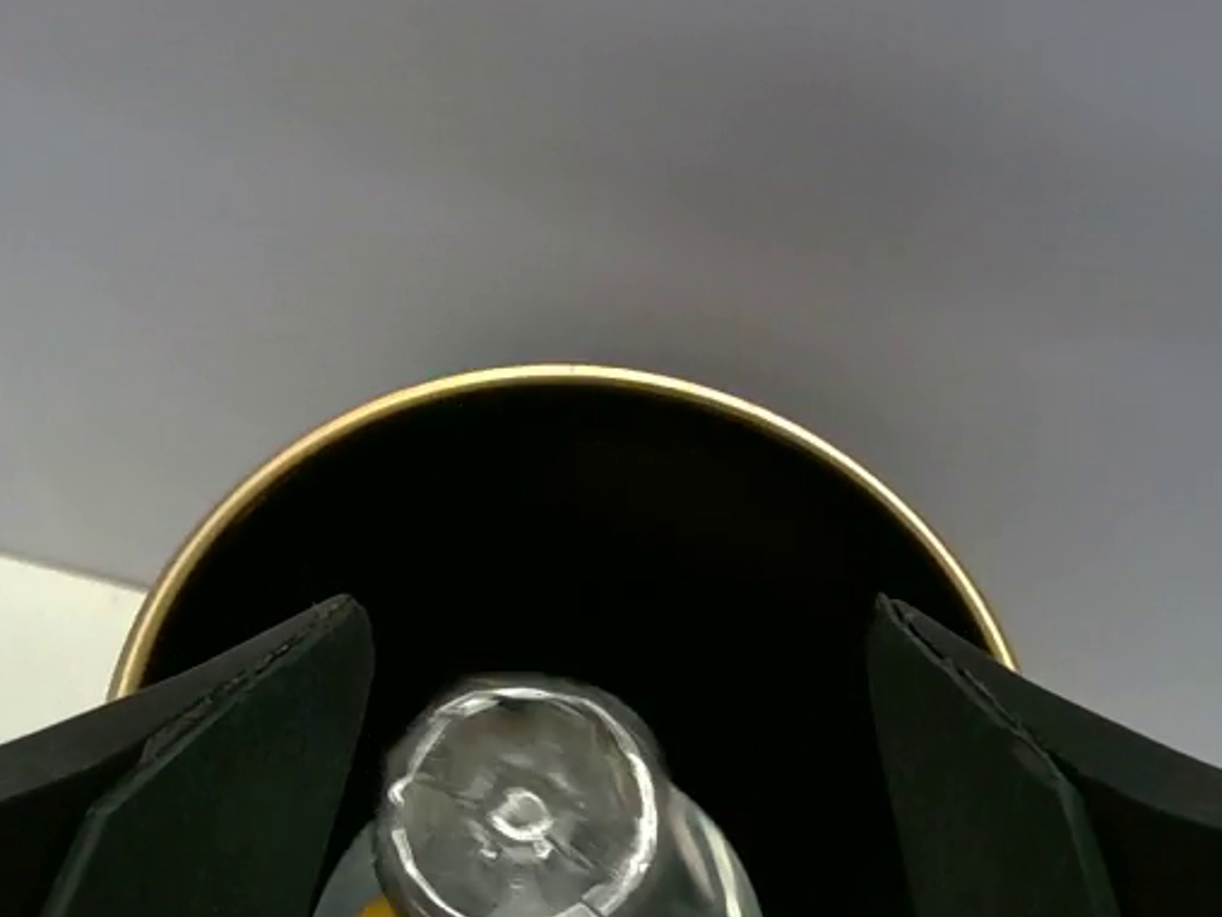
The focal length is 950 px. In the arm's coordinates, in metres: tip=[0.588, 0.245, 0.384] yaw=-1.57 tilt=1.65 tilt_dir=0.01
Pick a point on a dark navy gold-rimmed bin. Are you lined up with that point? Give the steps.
Dark navy gold-rimmed bin: at (559, 379)
Spot straight below the gripper: (571, 885)
Gap right in the image ≈ -0.016 m
Gap up in the image ≈ 0.142 m
Image right, in the arm's axes = (cos(yaw), sin(yaw)) = (cos(-1.57), sin(-1.57)) = (0.001, -1.000)
Image up, in the arm's axes = (-sin(yaw), cos(yaw)) = (1.000, 0.001)
Move = gap right × image right + gap up × image up = -0.016 × (0.001, -1.000) + 0.142 × (1.000, 0.001) = (0.142, 0.016) m
Goal = tip + move = (0.588, 0.245) + (0.142, 0.016) = (0.730, 0.261) m
Length of the move = √(0.142² + 0.016²) = 0.143 m
Lined up (within 0.02 m)? 0.143 ≥ 0.02, so no
